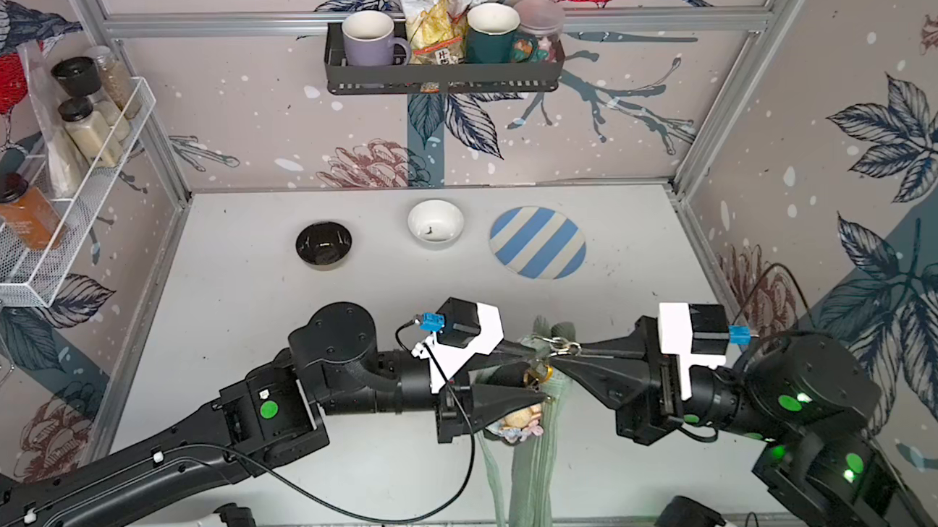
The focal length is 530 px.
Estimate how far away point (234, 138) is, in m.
1.177
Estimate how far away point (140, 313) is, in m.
1.082
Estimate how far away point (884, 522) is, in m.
0.421
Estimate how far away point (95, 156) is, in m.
0.776
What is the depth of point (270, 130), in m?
1.155
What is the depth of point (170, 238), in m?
1.205
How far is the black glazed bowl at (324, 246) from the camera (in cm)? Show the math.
Real span ≈ 11.5 cm
Edges: (295, 246), (352, 246)
Span in pixels = 352 − 295 = 57 px
Depth = focal length × real span / span in pixels = 530 × 11.5 / 57 = 106.9 cm
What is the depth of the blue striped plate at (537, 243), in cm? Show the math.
Real span ≈ 20.7 cm
Edges: (489, 243), (585, 243)
Span in pixels = 585 − 489 = 96 px
Depth = focal length × real span / span in pixels = 530 × 20.7 / 96 = 114.3 cm
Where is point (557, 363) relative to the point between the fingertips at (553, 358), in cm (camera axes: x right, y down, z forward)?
0.3, 0.4, -0.3
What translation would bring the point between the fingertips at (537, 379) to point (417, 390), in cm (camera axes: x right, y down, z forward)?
-11.5, 0.0, -3.3
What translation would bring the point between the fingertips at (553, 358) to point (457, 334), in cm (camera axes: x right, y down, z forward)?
-9.6, -3.7, -7.4
